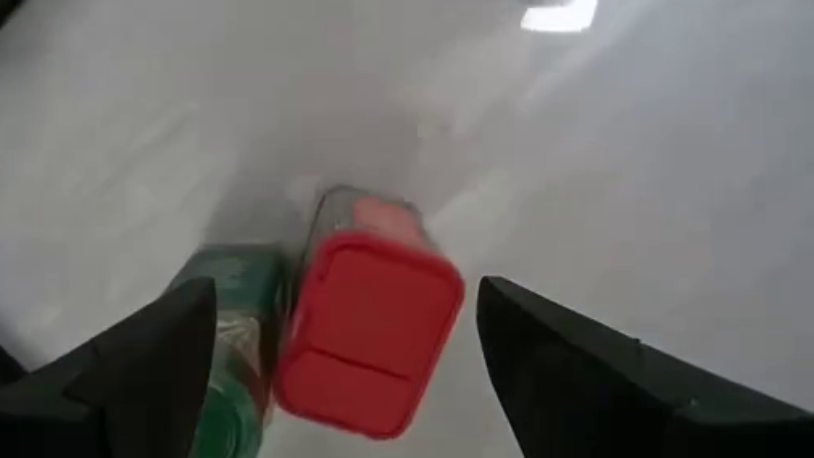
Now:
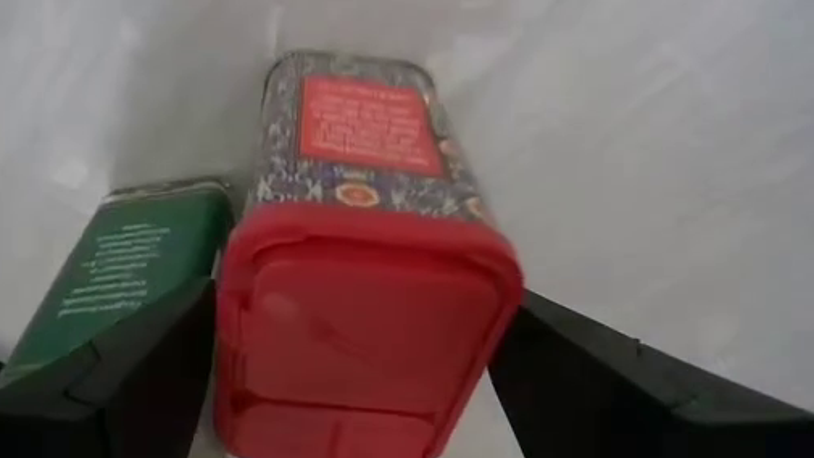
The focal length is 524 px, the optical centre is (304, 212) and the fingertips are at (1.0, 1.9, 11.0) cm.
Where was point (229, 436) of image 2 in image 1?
[282, 376]
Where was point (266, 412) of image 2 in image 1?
[312, 356]
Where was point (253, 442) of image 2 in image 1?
[296, 383]
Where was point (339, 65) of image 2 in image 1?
[371, 195]
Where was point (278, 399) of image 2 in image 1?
[321, 349]
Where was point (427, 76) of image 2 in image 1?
[423, 214]
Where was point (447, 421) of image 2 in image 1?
[419, 387]
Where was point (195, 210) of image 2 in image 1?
[267, 259]
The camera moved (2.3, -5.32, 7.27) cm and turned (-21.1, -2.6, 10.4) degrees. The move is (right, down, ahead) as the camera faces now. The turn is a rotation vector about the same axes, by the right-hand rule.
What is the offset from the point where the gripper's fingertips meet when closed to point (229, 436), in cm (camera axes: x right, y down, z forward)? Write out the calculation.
Same point in image 1: (282, 376)
Lens distortion: small
Without the rotation = (282, 376) rotated by (21.1, 2.6, -10.4) degrees = (318, 178)
Parallax in y = 178 - 436 = -258 px
Pixels from centre = 178 - 212 = -34 px
Depth = (focal length * move down - pixels from centre * move ahead) / parallax = (524 * (-5.32) - (-34) * 7.27) / (-258) = (-2787.68 - (-247.18)) / (-258) = -2540.5 / (-258) = 9.8 cm
Right of the camera = (x - centre x) * depth / focal length = (229 - 304) * 9.8 / 524 = -1.4 cm
Down from the camera = (y - centre y) * depth / focal length = (436 - 212) * 9.8 / 524 = 4.2 cm
Offset = (right, down, depth) - fingertips = (-1.4, 4.2, 9.8) - (1.0, 1.9, 11.0) = (-2.4, 2.3, -1.2) cm
Is that point where the fingertips would close? maybe
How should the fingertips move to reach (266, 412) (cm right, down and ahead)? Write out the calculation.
Same point in image 1: (312, 356)
Lens distortion: small
Without the rotation = (312, 356) rotated by (21.1, 2.6, -10.4) degrees = (343, 155)
Parallax in y = 155 - 412 = -257 px
Pixels from centre = 155 - 212 = -57 px
Depth = (focal length * move down - pixels from centre * move ahead) / parallax = (524 * (-5.32) - (-57) * 7.27) / (-257) = (-2787.68 - (-414.39)) / (-257) = -2373.29 / (-257) = 9.2 cm
Right of the camera = (x - centre x) * depth / focal length = (266 - 304) * 9.2 / 524 = -0.7 cm
Down from the camera = (y - centre y) * depth / focal length = (412 - 212) * 9.2 / 524 = 3.5 cm
Offset = (right, down, depth) - fingertips = (-0.7, 3.5, 9.2) - (1.0, 1.9, 11.0) = (-1.7, 1.6, -1.8) cm
Is that point where the fingertips would close? yes
